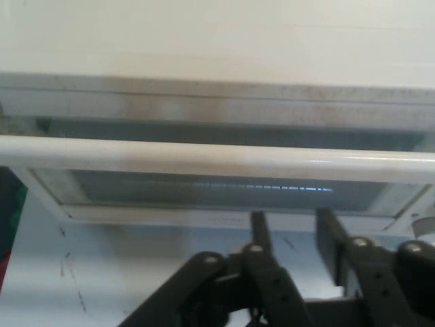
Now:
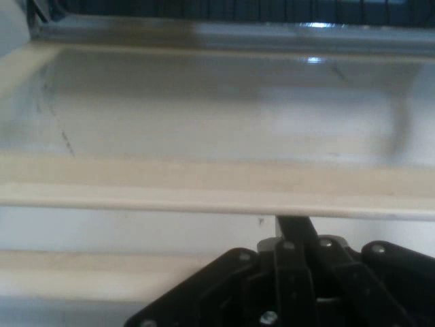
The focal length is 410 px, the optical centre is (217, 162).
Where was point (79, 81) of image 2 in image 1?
[94, 250]
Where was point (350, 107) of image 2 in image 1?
[294, 270]
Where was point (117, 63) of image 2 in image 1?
[123, 235]
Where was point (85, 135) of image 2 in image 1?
[95, 294]
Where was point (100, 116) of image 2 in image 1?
[107, 278]
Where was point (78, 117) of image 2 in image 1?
[91, 279]
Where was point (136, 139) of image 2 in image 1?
[133, 296]
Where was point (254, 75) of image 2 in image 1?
[223, 245]
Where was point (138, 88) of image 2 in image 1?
[137, 255]
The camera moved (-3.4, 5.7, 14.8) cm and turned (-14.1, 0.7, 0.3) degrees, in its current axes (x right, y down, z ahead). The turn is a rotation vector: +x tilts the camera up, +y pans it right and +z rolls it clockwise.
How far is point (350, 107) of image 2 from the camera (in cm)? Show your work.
Match in image 1: (294, 270)
Lens distortion: small
With the camera's turn undone = (294, 270) rotated by (14.1, -0.7, -0.3) degrees = (287, 166)
Parallax in x = 287 - 350 = -63 px
Pixels from centre = 287 - 217 = 70 px
Depth = (focal length × move right - pixels from centre × move ahead) / parallax = (410 × (-3.4) - 70 × 14.8) / (-63) = (-1394 - 1036) / (-63) = -2430 / (-63) = 38.6 cm
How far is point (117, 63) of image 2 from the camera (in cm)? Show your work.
Match in image 1: (123, 235)
Lens distortion: small
With the camera's turn undone = (123, 235) rotated by (14.1, -0.7, -0.3) degrees = (119, 134)
Parallax in y = 134 - 63 = 71 px
Pixels from centre = 134 - 162 = -28 px
Depth = (focal length × move down - pixels from centre × move ahead) / parallax = (410 × 5.7 - (-28) × 14.8) / 71 = (2337 - (-414.4)) / 71 = 2751.4 / 71 = 38.8 cm
